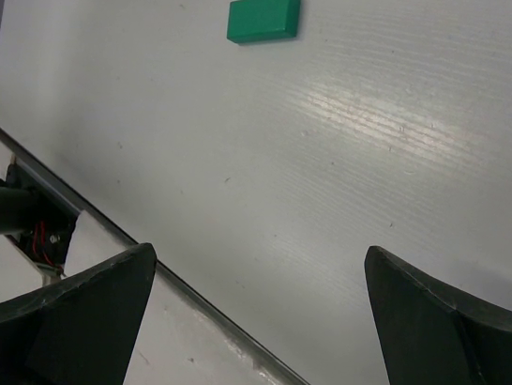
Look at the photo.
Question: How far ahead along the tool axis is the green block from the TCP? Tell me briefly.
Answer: Around 20.7cm to go.

